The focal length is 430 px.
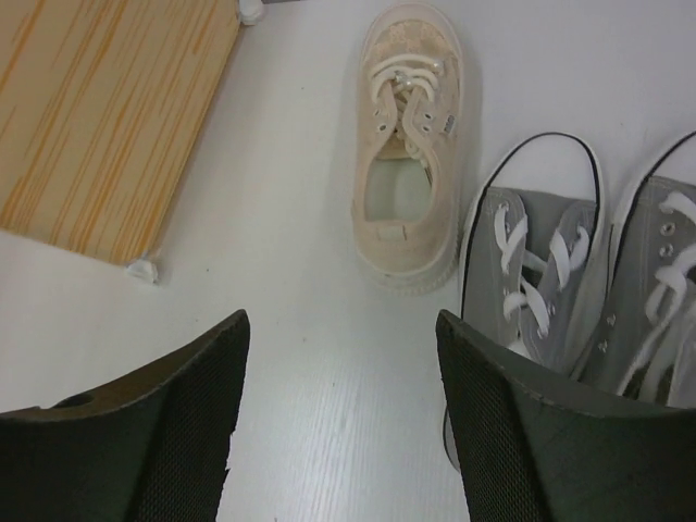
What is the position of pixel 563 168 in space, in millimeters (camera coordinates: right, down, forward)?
(148, -64, 287)

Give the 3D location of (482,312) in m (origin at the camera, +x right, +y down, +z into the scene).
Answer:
(0.087, 0.032, 0.272)

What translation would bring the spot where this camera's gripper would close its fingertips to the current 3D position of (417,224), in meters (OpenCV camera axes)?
(0.047, -0.045, 0.121)

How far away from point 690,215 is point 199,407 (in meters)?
0.29

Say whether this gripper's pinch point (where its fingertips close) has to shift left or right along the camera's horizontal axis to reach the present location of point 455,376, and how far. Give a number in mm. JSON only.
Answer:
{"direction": "right", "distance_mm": 33}

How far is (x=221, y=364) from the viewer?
0.12 metres

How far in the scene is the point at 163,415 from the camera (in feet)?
0.26

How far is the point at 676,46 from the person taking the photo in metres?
0.33

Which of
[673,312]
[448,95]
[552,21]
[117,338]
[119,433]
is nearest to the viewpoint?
[119,433]

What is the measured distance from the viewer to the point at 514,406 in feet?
0.26

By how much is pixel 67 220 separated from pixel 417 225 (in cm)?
25.9

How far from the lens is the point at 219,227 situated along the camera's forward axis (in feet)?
1.31

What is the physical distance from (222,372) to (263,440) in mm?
251

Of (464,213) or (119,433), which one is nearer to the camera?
(119,433)

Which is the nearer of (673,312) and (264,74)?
(673,312)

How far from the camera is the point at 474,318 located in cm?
27.7

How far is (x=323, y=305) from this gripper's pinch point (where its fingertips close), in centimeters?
20.6

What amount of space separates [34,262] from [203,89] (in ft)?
0.86

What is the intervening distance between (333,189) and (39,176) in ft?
0.72

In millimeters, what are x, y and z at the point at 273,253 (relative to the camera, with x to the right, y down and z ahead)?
(-64, -7, 378)

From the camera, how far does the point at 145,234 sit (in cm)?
38.7

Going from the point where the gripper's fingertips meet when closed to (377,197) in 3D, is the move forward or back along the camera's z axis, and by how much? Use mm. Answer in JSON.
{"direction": "forward", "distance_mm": 163}

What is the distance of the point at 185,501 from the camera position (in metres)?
0.09

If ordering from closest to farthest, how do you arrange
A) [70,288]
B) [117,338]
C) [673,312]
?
[673,312], [117,338], [70,288]

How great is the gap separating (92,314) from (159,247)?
94mm

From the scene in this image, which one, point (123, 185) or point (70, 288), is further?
point (70, 288)

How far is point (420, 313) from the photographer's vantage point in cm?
33.1
